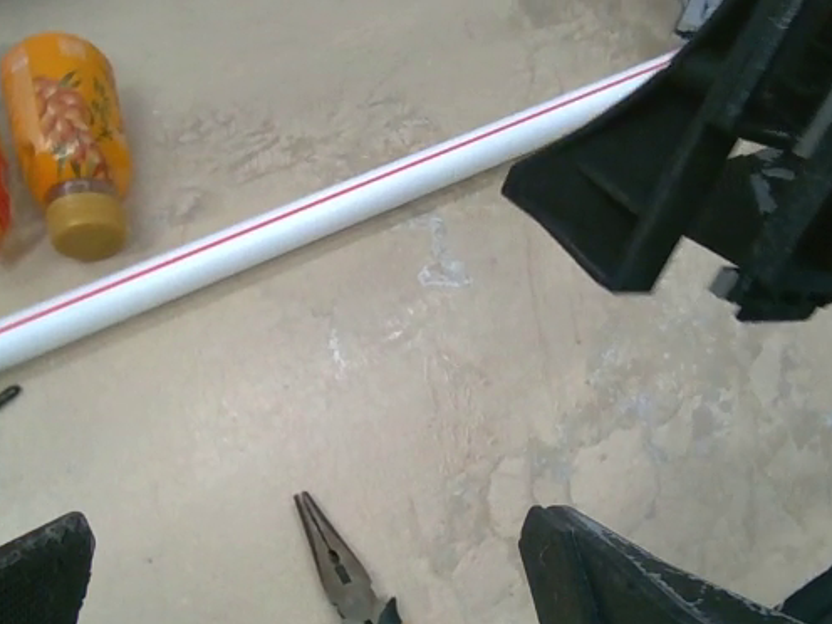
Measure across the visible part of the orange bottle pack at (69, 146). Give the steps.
Physical size ≈ 5.8 cm
Endpoints: (18, 159), (122, 134)
Size in pixels = √((122 − 18)² + (159 − 134)²) = 107 px
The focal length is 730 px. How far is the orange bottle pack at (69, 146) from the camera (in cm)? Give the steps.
Distance from the camera = focal length × physical size / size in pixels = 730 × 5.8 / 107 = 39.6 cm
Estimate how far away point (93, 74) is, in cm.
39.4
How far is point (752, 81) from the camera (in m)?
0.18
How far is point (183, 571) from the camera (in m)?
0.35
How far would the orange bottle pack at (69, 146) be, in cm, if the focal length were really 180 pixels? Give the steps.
Distance from the camera = focal length × physical size / size in pixels = 180 × 5.8 / 107 = 9.8 cm
